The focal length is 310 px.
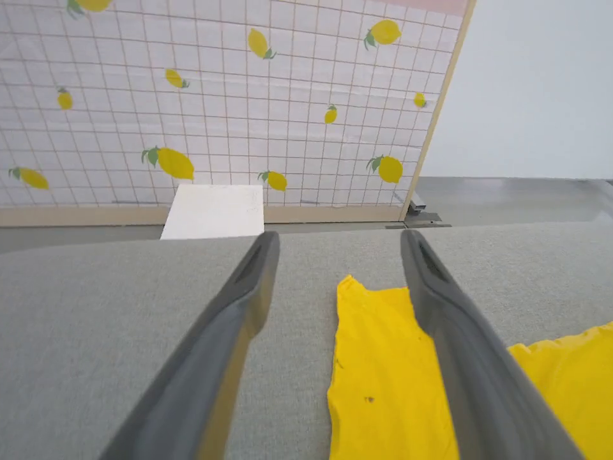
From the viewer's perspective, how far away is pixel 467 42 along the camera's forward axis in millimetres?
834

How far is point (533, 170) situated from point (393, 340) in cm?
129.0

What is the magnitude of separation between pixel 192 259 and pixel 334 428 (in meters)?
0.228

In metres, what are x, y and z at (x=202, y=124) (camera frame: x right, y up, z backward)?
(-0.243, 0.248, -0.740)

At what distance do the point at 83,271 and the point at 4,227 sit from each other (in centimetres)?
75.5

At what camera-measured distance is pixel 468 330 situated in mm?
68

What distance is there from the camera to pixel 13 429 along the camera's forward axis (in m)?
0.218

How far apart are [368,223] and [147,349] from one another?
0.828 meters

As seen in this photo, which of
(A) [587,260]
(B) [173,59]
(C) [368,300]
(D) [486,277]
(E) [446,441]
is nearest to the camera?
(E) [446,441]

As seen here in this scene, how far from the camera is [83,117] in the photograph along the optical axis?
2.271 ft

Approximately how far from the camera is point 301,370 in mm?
260

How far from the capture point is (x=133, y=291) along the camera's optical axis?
0.317m

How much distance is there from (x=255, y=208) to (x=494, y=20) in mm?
850

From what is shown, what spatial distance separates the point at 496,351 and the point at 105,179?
0.919 meters

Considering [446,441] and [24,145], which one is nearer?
[446,441]

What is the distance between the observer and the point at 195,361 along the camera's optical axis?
64mm

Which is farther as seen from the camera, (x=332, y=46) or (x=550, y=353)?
(x=332, y=46)

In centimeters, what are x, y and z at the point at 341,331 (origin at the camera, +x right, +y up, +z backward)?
(3.1, -9.0, -27.9)

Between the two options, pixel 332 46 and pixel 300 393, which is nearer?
pixel 300 393

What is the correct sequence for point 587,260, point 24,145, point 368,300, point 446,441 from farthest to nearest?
point 24,145, point 587,260, point 368,300, point 446,441

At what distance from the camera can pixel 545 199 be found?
1.231m

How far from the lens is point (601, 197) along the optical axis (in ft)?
4.232

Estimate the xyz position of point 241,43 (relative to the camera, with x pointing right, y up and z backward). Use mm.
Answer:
(-135, 390, -640)
